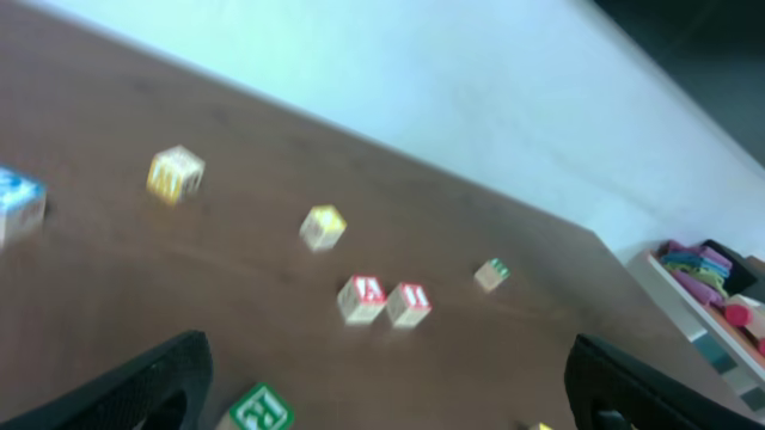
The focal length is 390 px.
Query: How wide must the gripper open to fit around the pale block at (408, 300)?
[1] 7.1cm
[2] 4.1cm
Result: [2] 4.1cm
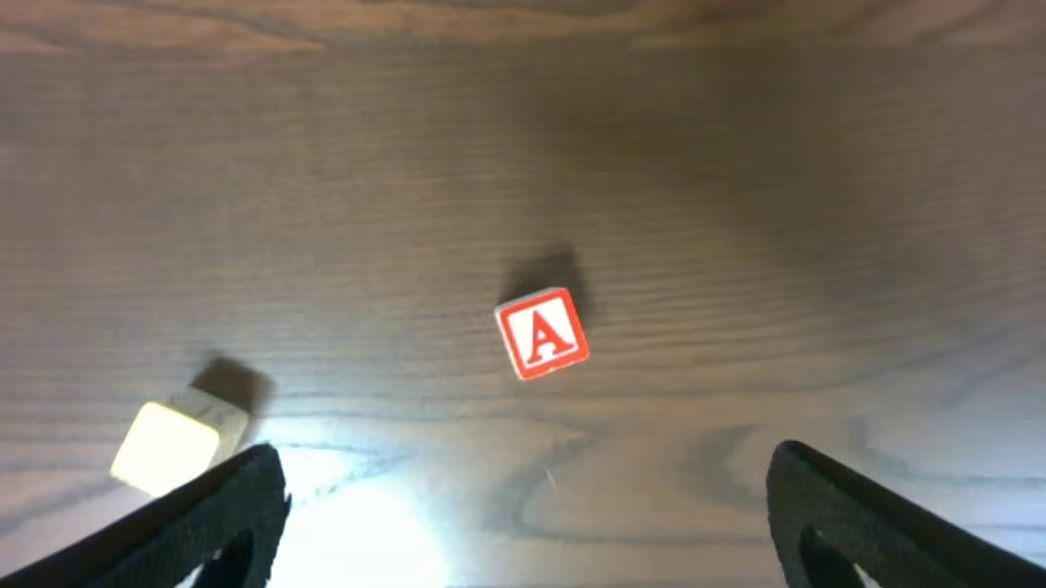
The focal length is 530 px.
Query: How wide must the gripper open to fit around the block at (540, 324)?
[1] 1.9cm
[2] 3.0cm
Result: [2] 3.0cm
